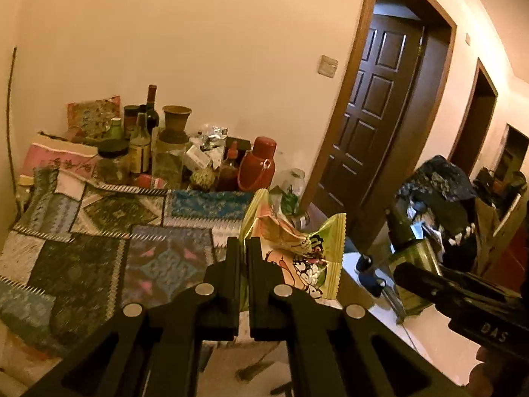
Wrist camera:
gripper aperture needed for the red jug seen at (256, 172)? Answer in cm. -> 9.8
distance from camera to the small bottle seen at (141, 137)? Answer in cm. -> 63.3
Camera distance of the red jug seen at (256, 172)? Answer in cm. -> 64.6
What's the span of the red jug seen at (256, 172) along its longest direction? Answer in cm. -> 15.9
